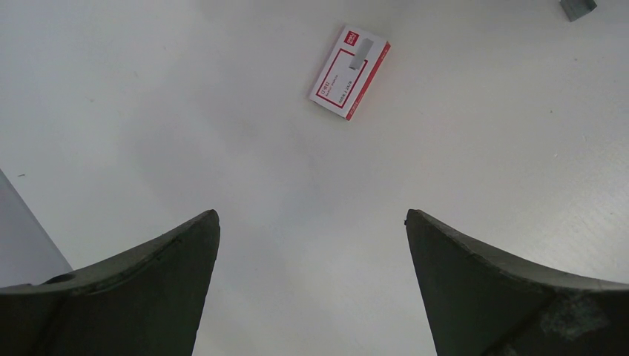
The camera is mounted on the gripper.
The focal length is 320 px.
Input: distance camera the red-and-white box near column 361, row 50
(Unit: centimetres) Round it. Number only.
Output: 26
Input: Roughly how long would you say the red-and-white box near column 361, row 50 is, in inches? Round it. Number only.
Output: 3
